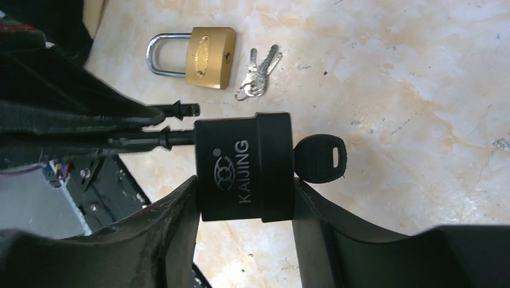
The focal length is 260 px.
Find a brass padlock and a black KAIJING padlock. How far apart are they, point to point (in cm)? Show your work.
Brass padlock: at (209, 57), depth ≈ 24.1 cm
Black KAIJING padlock: at (243, 168), depth ≈ 12.3 cm
Offset in the image plane ≈ 10.0 cm
Depth offset = 24.1 - 12.3 = 11.8 cm
Straight-line distance = √(offset in the image plane² + depth offset²) = √(10.0² + 11.8²) = 15.5 cm
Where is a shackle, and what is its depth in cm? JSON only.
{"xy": [177, 110], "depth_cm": 15.5}
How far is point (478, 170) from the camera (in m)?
0.16
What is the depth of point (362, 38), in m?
0.19
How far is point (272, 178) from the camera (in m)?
0.12
